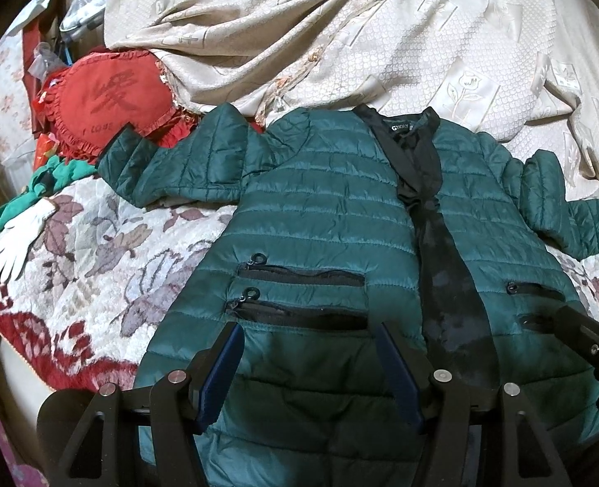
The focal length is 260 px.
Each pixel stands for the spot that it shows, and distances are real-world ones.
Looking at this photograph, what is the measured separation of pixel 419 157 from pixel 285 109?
0.267 metres

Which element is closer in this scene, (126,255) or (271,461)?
(271,461)

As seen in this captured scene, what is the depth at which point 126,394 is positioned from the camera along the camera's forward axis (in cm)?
6.1

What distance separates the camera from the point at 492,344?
0.148 meters

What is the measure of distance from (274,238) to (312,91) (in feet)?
1.132

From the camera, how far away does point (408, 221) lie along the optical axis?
0.276 metres

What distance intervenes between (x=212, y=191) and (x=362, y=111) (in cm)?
29.2

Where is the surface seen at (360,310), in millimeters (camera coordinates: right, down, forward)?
(45, 50, 182)

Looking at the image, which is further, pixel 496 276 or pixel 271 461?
pixel 496 276

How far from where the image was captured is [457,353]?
154 millimetres

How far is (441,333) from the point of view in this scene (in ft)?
0.549

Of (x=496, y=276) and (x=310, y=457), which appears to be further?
(x=496, y=276)

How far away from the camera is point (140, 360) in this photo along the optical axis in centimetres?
16.7

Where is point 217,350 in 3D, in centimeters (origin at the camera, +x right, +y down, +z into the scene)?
(-3.2, 4.0, 8.7)

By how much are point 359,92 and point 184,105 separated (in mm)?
352

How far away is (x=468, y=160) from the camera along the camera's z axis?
34.5 centimetres

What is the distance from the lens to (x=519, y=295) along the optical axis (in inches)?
7.01
